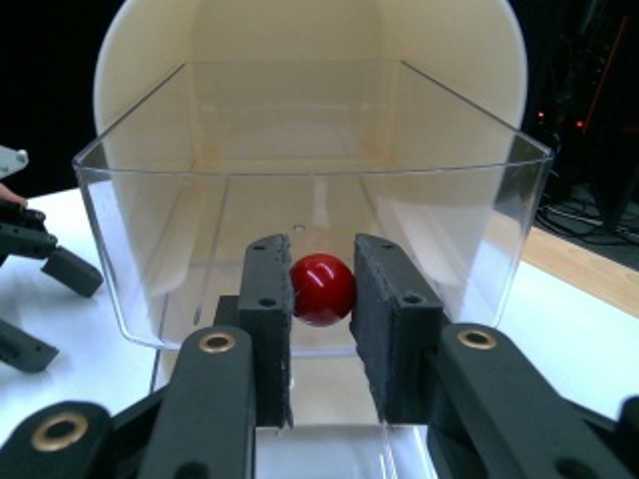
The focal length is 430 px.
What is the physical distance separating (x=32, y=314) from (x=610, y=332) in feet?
1.315

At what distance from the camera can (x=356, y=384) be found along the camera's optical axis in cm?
25.1

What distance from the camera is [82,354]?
264 mm

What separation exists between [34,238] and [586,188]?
2259 millimetres

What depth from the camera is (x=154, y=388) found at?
0.245 meters

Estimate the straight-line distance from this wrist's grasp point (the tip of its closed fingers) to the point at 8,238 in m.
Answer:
0.256

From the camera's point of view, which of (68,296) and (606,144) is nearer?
(68,296)

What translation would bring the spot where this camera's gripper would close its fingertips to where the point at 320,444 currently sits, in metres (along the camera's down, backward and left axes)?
(0.097, -0.110, -0.001)

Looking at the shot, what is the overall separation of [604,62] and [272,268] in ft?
7.301

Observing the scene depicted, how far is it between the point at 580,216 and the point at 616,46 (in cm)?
67.3

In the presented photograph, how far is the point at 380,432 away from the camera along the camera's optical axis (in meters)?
0.232

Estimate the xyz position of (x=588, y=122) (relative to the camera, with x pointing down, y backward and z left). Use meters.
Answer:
(-0.496, -1.934, -1.134)

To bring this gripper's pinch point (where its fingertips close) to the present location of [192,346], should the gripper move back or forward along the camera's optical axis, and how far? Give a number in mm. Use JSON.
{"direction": "back", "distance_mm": 46}

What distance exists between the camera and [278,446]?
22.0 cm

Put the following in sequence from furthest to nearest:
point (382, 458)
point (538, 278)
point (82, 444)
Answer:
point (538, 278)
point (382, 458)
point (82, 444)

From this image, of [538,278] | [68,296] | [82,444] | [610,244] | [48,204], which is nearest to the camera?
[82,444]

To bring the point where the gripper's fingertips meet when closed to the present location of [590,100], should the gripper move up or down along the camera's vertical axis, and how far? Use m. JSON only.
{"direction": "up", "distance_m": 0.592}

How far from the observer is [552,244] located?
0.437m

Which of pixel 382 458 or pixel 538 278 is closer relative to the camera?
pixel 382 458

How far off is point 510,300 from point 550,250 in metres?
0.127

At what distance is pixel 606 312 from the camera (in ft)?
1.071

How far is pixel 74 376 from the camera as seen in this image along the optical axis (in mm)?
249

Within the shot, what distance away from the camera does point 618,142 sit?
1.680 metres

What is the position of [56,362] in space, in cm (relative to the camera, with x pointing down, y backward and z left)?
(7.7, -25.6, 16.4)

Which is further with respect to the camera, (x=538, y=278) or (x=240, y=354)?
(x=538, y=278)

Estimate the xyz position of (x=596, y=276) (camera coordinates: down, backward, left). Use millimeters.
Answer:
(32, -396, -239)

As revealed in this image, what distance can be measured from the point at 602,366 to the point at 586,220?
1823 mm
